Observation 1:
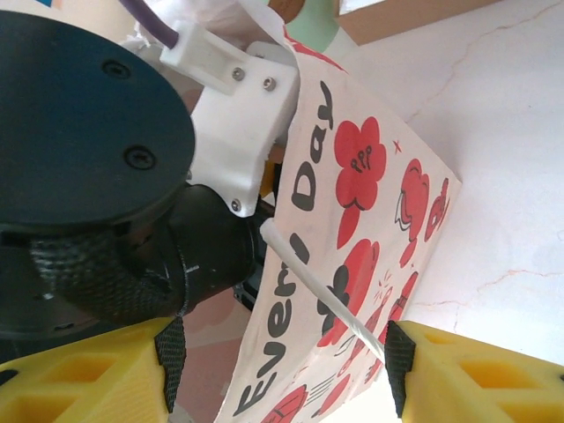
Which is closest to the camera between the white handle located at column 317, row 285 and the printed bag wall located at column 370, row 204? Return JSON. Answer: {"answer": "white handle"}
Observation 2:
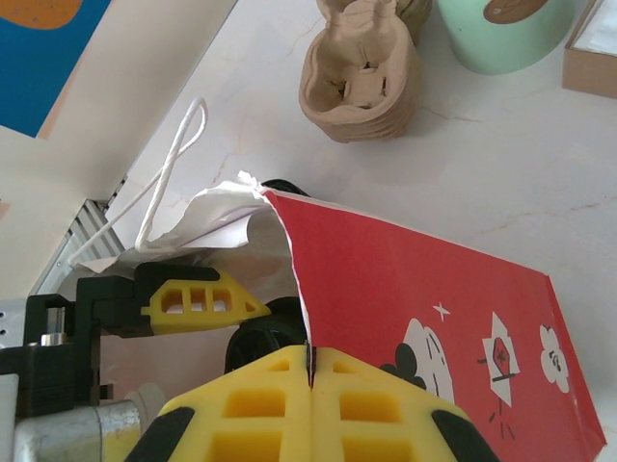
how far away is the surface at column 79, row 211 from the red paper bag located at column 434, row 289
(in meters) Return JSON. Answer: {"answer_m": 0.773}
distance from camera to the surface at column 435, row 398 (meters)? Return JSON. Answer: {"answer_m": 0.066}
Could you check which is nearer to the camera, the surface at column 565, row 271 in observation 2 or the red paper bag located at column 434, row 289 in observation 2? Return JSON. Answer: {"answer": "red paper bag located at column 434, row 289 in observation 2"}
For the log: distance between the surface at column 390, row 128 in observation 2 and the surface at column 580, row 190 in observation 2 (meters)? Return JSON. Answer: {"answer_m": 0.165}
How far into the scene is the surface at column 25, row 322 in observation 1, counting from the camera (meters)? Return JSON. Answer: {"answer_m": 0.086}
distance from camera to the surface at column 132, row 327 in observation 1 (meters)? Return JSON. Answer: {"answer_m": 0.082}
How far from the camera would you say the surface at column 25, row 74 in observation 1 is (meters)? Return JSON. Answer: {"answer_m": 0.065}
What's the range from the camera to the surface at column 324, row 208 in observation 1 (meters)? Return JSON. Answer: {"answer_m": 0.137}
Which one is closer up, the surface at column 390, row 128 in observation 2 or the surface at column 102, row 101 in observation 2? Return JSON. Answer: {"answer": "surface at column 390, row 128 in observation 2"}
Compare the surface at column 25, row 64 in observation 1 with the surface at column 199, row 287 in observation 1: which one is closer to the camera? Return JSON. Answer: {"answer": "surface at column 25, row 64 in observation 1"}
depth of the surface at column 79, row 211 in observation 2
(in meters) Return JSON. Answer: {"answer_m": 0.736}
